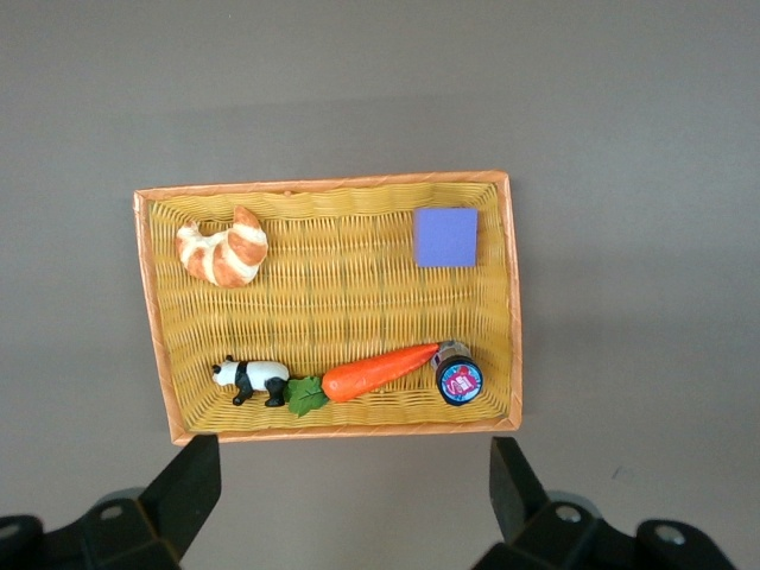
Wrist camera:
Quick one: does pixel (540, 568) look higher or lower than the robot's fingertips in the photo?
lower
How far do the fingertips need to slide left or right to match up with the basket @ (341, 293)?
left by 41 mm
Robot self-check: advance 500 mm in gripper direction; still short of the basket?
no
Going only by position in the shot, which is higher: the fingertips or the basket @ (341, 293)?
the basket @ (341, 293)
